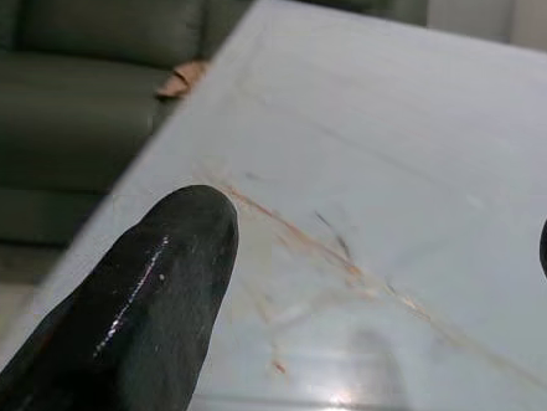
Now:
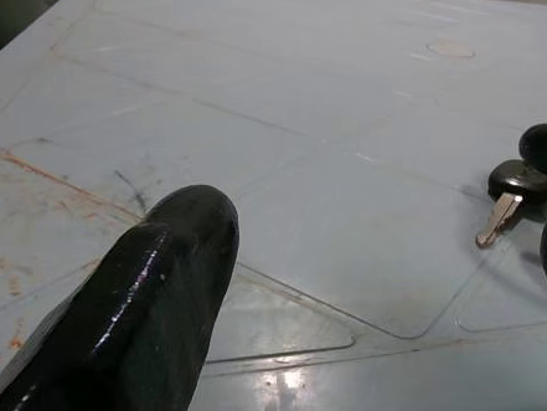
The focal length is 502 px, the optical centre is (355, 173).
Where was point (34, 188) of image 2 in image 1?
[255, 220]
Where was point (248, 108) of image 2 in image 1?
[415, 163]
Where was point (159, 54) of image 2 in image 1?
[324, 98]
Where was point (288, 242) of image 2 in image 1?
[481, 307]
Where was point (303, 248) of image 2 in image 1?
[496, 315]
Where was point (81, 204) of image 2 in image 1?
[296, 241]
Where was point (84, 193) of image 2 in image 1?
[297, 231]
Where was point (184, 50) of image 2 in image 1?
[344, 96]
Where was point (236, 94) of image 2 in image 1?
[401, 148]
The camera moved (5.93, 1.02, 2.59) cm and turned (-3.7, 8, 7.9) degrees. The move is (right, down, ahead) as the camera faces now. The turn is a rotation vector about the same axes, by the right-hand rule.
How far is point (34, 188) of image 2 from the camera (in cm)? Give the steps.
Same point in image 1: (255, 220)
Lens distortion: small
Corrected for the turn = (255, 220) rotated by (3.7, -8, -7.9) degrees = (186, 207)
Shift in x = 186 - 34 = 152 px
Pixels from centre = 186 - 355 = -169 px
Depth = (focal length * move right - pixels from centre * move ahead) / shift = (502 * 5.93 - (-169) * 2.59) / 152 = (2976.86 - (-437.71)) / 152 = 3414.57 / 152 = 22.5 cm
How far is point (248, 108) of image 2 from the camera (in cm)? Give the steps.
Same point in image 1: (415, 163)
Lens distortion: small
Corrected for the turn = (415, 163) rotated by (3.7, -8, -7.9) degrees = (341, 127)
Shift in x = 341 - 248 = 93 px
Pixels from centre = 341 - 355 = -14 px
Depth = (focal length * move right - pixels from centre * move ahead) / shift = (502 * 5.93 - (-14) * 2.59) / 93 = (2976.86 - (-36.26)) / 93 = 3013.12 / 93 = 32.4 cm
